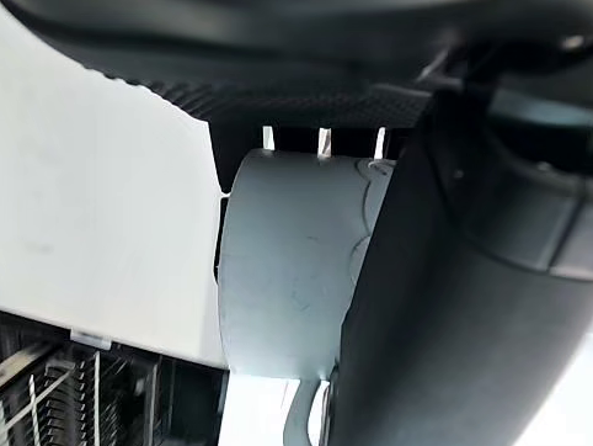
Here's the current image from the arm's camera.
[request] please estimate depth for the cup
Report lengths in cm. Round it. Answer in a sentence. If it isn't there, say "can't see it".
[reply] The camera depth at the cup is 8cm.
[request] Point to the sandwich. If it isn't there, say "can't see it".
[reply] can't see it
[request] Answer this for the image: the surface at (166, 354) closer to the camera than the surface at (4, 14)?
[reply] no
[request] What distance is the surface at (327, 380) from the camera at? Report lengths in cm. Round it. Answer in a sentence.
[reply] The camera sees the surface at (327, 380) at a depth of 9cm.
